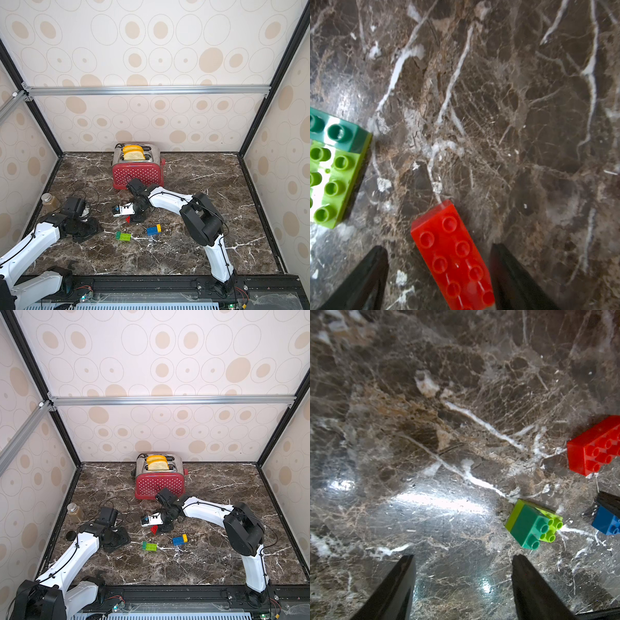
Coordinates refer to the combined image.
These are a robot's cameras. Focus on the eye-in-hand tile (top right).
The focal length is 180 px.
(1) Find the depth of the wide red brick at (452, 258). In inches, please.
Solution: about 4.3 inches
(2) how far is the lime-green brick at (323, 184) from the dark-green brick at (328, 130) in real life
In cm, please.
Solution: about 4.0 centimetres
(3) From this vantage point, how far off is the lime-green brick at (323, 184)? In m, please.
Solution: about 0.103 metres
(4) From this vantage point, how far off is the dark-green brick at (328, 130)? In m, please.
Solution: about 0.087 metres
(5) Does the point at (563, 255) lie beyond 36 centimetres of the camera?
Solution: no
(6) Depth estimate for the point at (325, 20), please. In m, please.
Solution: about 0.115 metres
